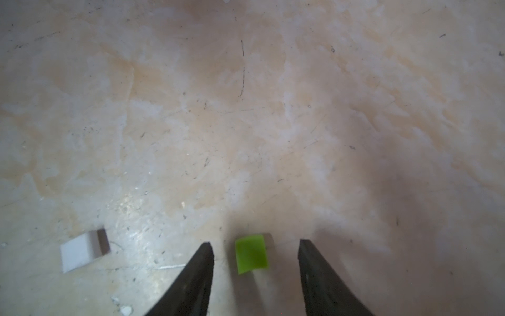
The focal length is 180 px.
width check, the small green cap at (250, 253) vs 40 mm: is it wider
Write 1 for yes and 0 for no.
0
